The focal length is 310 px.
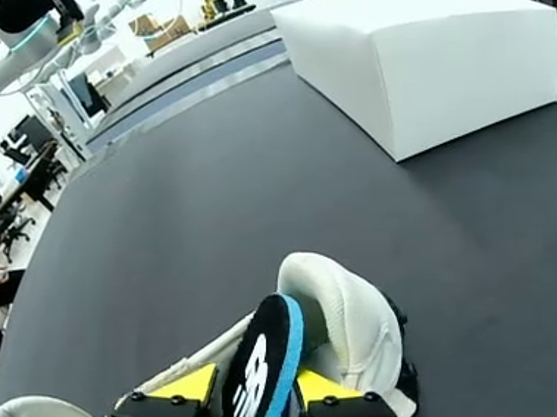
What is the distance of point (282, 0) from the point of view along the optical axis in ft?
10.021

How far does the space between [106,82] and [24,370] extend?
4.328 meters

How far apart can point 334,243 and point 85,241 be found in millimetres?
412

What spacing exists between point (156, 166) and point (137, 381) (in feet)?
1.274

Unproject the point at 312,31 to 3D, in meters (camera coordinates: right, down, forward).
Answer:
(0.045, -0.223, 0.340)

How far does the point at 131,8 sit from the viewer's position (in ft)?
5.530

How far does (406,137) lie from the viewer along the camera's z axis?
0.285 metres

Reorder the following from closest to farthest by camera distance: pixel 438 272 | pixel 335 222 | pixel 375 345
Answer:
1. pixel 375 345
2. pixel 438 272
3. pixel 335 222

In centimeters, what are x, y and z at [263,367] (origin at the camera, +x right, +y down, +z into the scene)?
(-0.5, 5.6, 9.9)

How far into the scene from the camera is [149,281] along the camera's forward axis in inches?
12.29

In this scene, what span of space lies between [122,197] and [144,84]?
1076mm

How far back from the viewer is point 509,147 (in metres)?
0.266

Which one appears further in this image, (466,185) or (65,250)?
(65,250)

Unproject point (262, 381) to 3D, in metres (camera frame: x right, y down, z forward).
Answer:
(-0.005, 0.059, 0.095)

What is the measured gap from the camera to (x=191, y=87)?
0.968 metres

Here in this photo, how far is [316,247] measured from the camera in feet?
0.874

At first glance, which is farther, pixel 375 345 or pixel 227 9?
pixel 227 9

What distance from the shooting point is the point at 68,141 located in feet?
5.665

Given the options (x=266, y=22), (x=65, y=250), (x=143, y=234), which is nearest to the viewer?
(x=143, y=234)

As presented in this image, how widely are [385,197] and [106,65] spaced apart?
4644 mm

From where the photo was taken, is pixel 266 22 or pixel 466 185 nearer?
pixel 466 185

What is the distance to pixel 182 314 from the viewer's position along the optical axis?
262 mm

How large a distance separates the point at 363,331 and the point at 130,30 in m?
4.627
